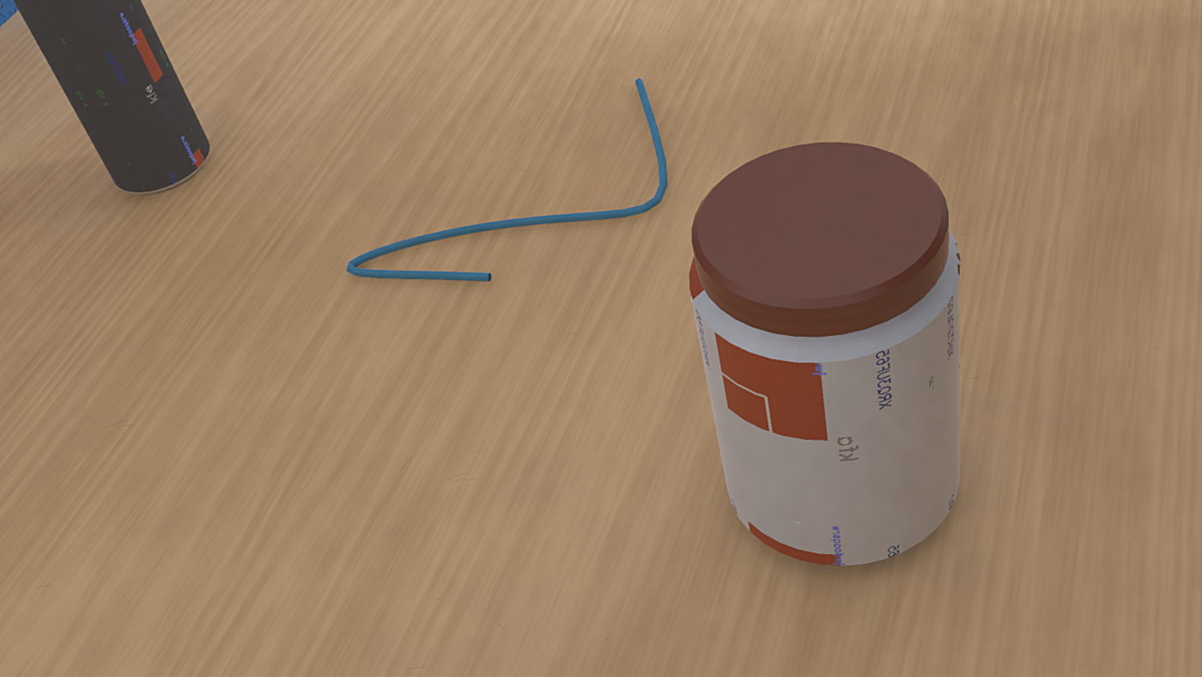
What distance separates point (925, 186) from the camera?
1.275 ft

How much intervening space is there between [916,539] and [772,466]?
6.2 cm

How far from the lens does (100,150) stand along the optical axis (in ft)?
2.204

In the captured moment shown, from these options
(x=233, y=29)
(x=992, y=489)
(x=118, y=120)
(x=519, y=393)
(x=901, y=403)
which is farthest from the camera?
(x=233, y=29)

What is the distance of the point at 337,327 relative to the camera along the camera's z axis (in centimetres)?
58.5

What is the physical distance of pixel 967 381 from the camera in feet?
1.626

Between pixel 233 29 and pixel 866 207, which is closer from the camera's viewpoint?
pixel 866 207

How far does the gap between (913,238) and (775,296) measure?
0.143ft

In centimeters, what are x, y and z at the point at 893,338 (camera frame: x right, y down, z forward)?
(8.3, 0.0, 37.3)

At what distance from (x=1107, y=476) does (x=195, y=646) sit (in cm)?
32.6

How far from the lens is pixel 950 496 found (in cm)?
44.4

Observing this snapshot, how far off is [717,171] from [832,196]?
0.224 m

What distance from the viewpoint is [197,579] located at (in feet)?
1.630

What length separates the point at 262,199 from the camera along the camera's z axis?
2.189ft

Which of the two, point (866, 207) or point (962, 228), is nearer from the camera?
point (866, 207)

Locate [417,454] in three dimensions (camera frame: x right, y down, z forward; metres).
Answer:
(-0.072, 0.046, 0.522)

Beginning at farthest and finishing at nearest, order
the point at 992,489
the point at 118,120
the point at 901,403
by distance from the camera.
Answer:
the point at 118,120 → the point at 992,489 → the point at 901,403

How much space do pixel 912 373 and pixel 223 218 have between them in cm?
40.0

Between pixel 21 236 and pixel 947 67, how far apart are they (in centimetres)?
47.6

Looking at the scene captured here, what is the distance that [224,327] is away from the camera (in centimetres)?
60.0

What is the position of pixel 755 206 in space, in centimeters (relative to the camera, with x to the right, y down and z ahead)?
(4.6, -4.0, 39.7)

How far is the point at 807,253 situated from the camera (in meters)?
0.378
